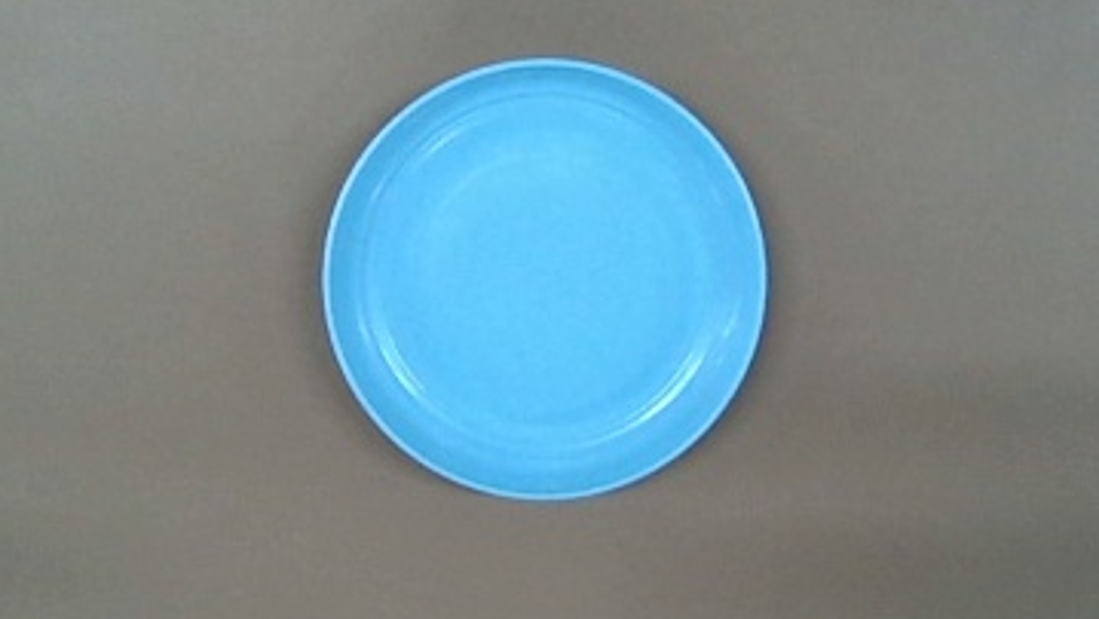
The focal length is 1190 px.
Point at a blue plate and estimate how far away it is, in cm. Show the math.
Location: (549, 280)
Endpoints: (322, 280), (766, 280)
Apparent span = 766 − 322 = 444 px
Real span ≈ 20.1 cm
Distance = focal length × real span / apparent span = 1190 × 20.1 / 444 = 53.9 cm
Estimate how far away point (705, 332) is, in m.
0.547
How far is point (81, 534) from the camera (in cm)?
57.7
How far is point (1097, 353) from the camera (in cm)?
55.5
